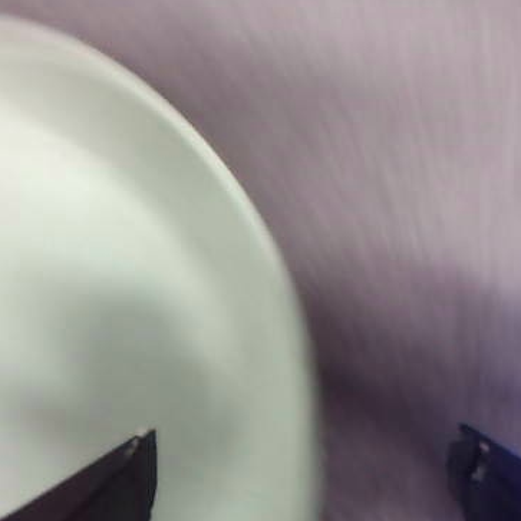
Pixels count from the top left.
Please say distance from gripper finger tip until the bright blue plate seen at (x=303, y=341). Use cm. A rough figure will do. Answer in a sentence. I can't see the bright blue plate here.
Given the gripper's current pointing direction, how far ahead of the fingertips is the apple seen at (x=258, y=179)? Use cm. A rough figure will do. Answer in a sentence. I don't see an apple.
